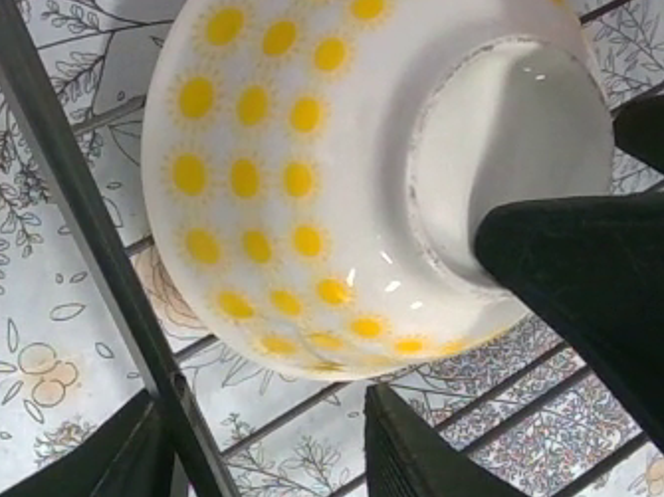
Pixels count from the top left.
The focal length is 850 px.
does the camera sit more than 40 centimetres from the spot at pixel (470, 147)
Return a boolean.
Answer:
False
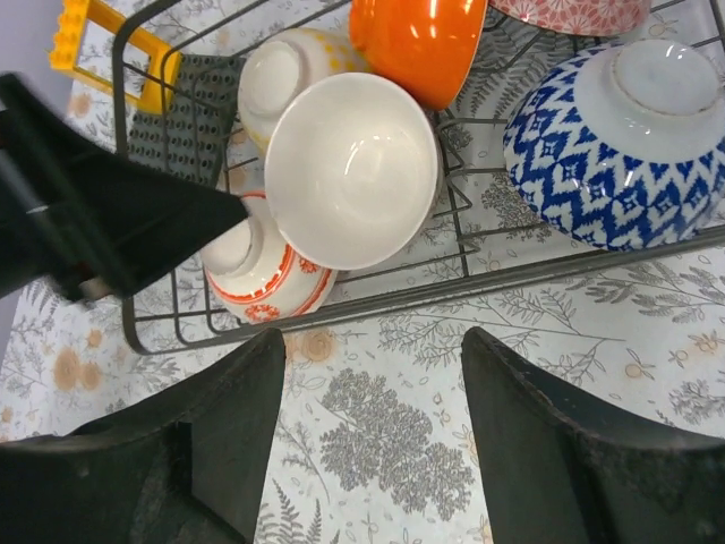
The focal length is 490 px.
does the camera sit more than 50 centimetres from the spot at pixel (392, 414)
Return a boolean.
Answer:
False
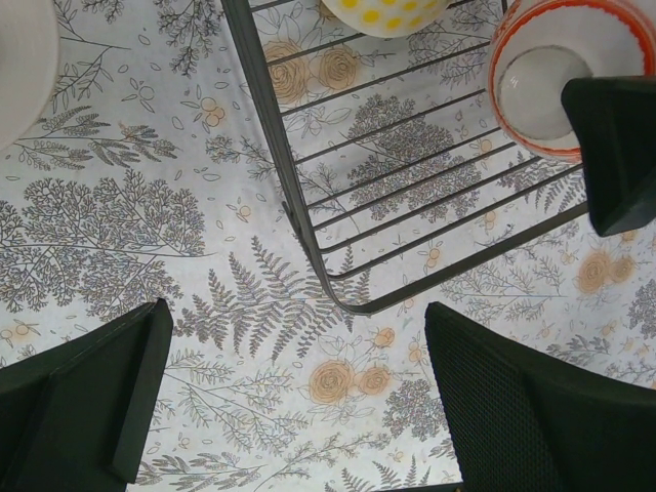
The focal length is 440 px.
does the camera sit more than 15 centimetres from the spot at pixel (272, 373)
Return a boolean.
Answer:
True
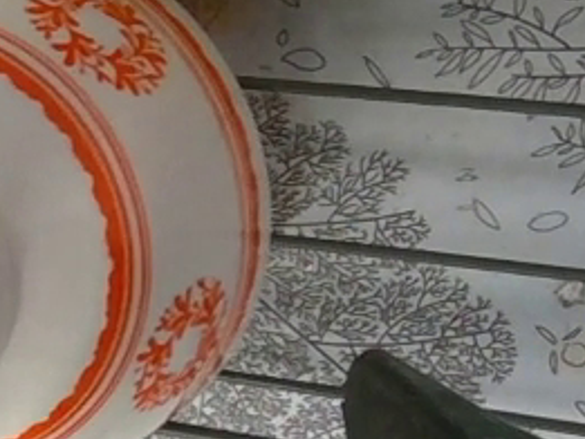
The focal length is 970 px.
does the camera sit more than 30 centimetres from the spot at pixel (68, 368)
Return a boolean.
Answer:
False
